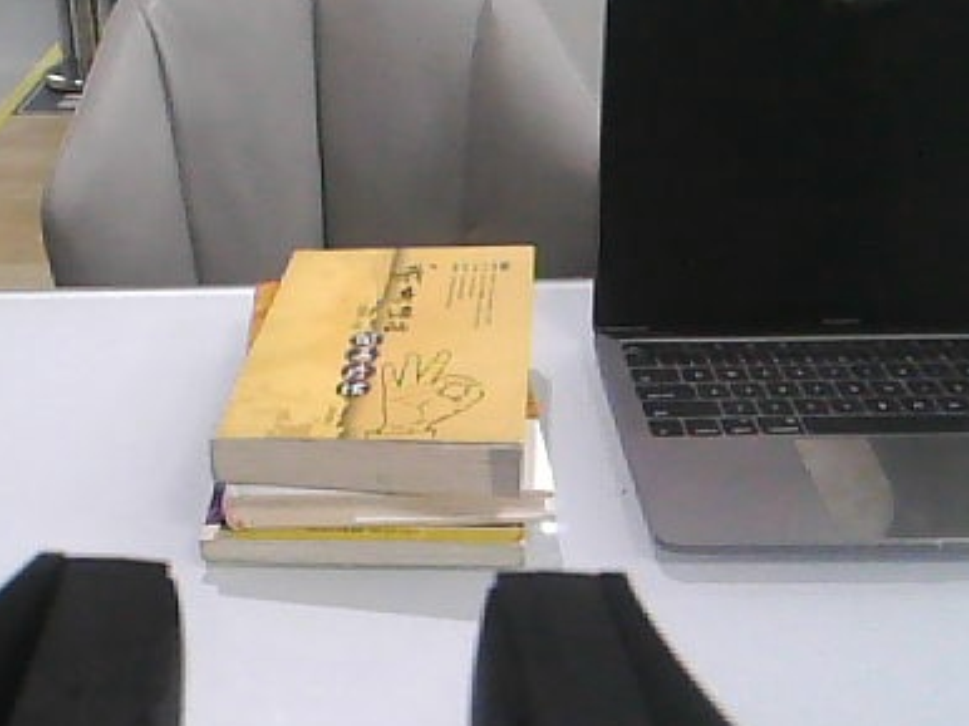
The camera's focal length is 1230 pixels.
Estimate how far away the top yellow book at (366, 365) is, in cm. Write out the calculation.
Physical size ≈ 14.4 cm
Endpoints: (248, 361), (529, 372)
Size in pixels = √((529 − 248)² + (372 − 361)²) = 281 px
Distance = focal length × physical size / size in pixels = 1230 × 14.4 / 281 = 63.0 cm
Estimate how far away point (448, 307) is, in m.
0.668
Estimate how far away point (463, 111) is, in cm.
106.2
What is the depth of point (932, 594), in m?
0.554
